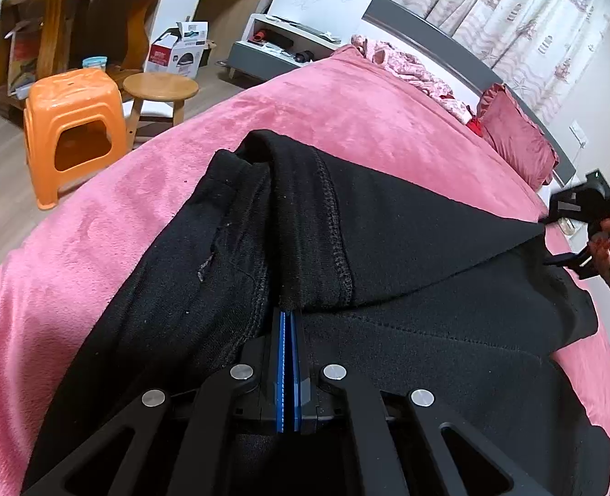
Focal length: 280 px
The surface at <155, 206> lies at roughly 129 millimetres from the camera.
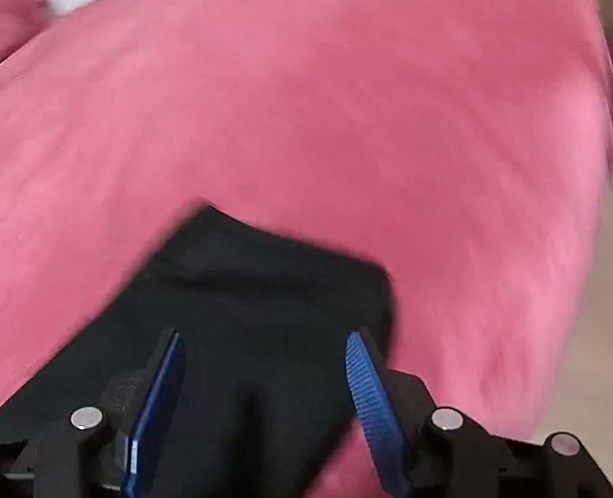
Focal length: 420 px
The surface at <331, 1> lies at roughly 517 millimetres from the camera.
